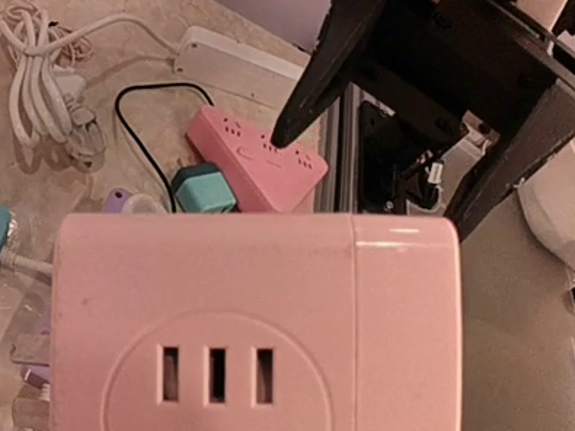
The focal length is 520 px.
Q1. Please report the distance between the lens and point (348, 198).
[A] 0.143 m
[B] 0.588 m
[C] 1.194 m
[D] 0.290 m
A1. B

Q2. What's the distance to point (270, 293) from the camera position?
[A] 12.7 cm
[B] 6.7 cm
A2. B

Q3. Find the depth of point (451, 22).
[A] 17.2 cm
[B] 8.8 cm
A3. A

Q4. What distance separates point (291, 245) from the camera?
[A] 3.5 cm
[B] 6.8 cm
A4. B

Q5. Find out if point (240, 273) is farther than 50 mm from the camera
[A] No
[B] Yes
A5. B

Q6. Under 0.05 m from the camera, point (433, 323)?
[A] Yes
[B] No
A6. B

